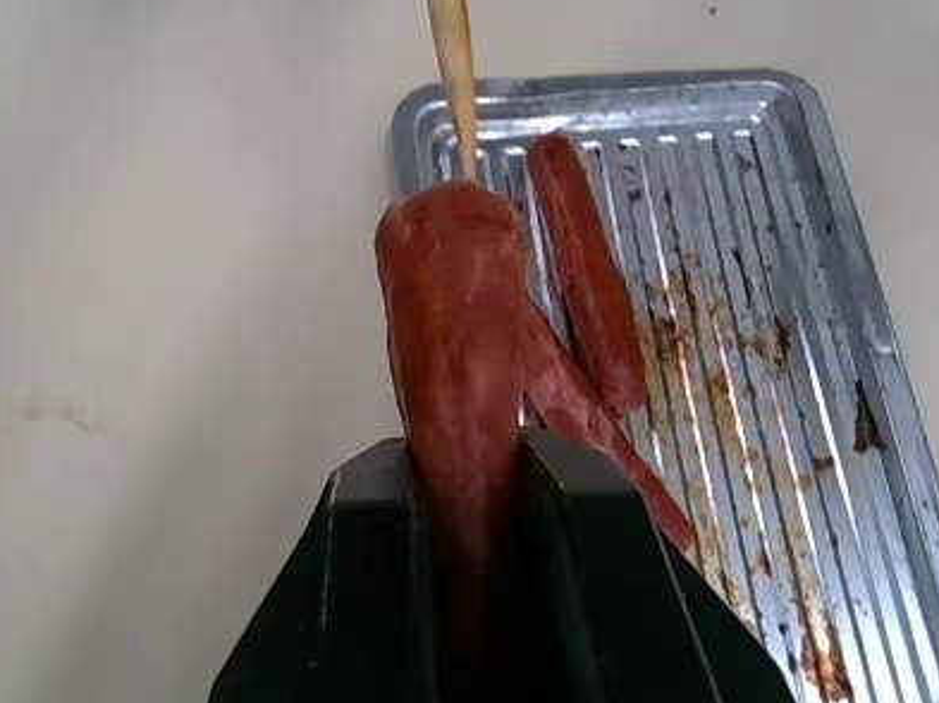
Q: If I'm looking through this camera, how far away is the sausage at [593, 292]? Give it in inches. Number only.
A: 10.6
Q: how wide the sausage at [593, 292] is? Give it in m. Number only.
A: 0.017
